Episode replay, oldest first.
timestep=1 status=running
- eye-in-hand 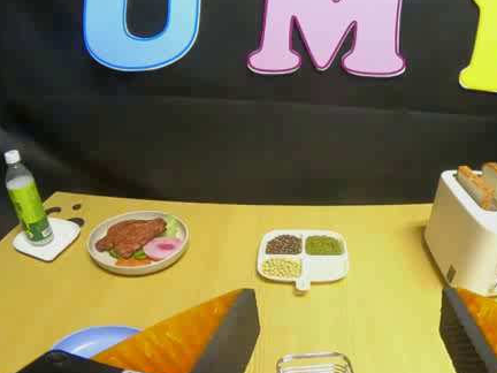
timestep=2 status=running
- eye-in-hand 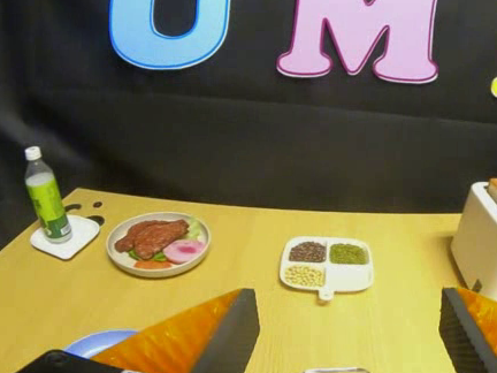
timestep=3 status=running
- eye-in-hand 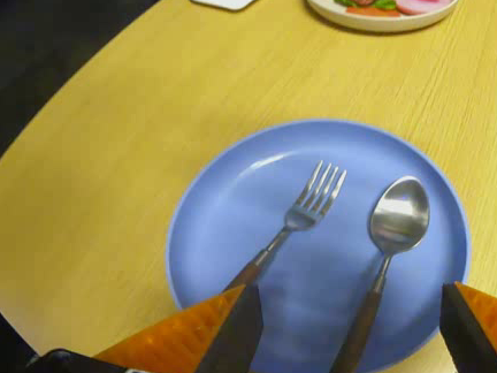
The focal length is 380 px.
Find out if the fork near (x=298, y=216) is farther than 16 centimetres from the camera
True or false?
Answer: true
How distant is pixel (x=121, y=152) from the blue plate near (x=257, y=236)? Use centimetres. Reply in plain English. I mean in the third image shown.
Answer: 18 centimetres
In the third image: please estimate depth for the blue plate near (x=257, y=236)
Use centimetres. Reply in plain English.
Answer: Maybe 27 centimetres.
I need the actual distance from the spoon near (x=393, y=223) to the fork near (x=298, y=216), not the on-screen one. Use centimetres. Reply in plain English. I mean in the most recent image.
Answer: ~7 centimetres
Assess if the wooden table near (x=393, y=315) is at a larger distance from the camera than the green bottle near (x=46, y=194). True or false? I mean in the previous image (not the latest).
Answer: false
